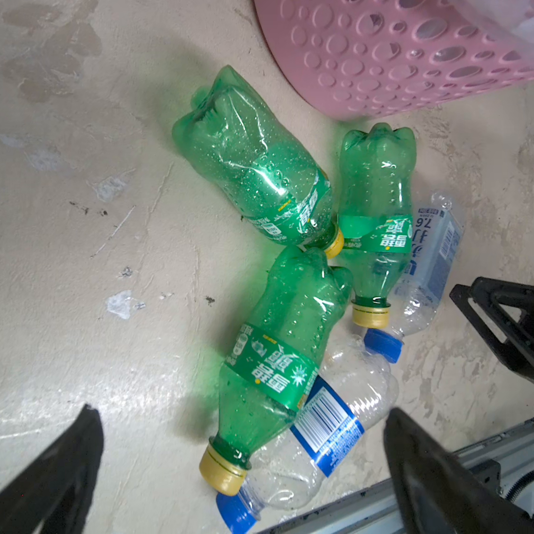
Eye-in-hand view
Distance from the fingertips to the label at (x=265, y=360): 0.11 m.
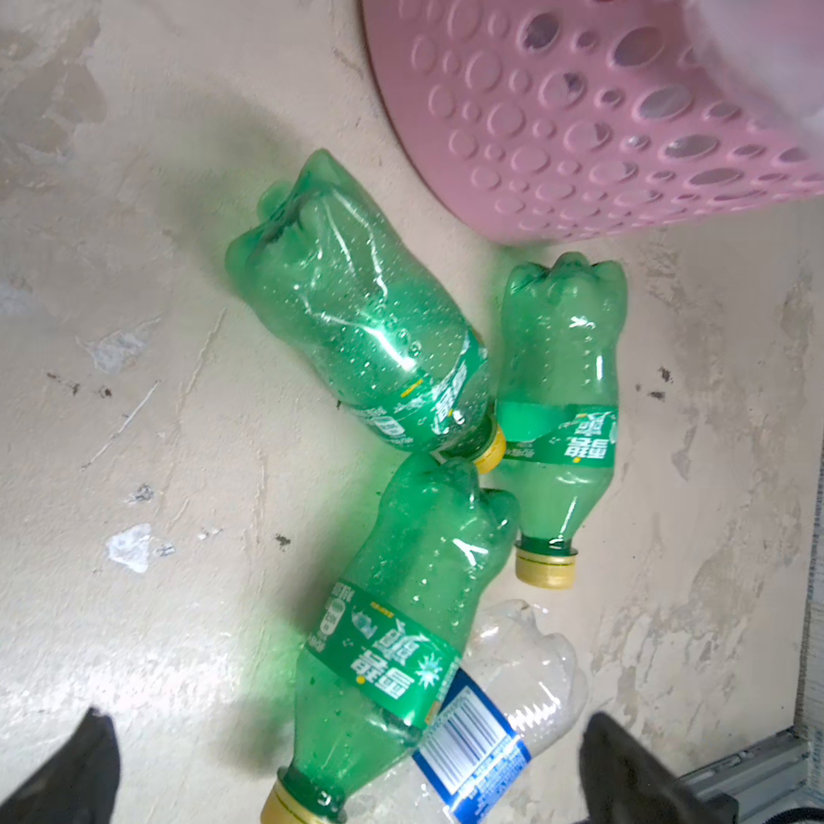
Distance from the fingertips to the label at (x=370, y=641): 0.11 m.
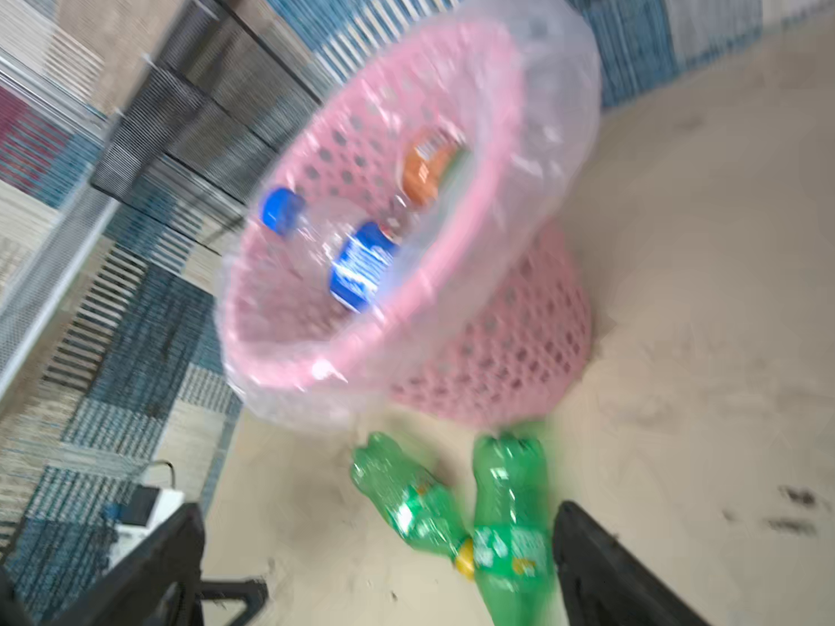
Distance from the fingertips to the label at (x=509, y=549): 0.24 m.
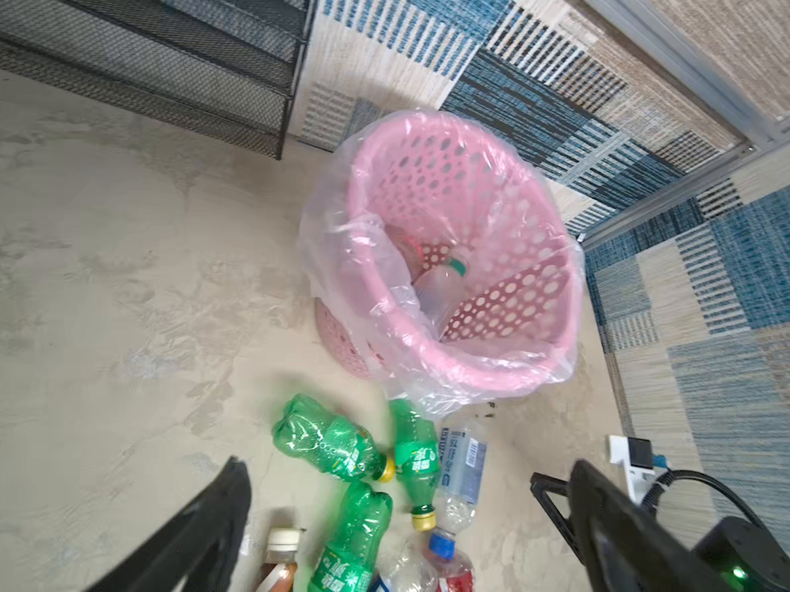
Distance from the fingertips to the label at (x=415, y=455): 0.36 m.
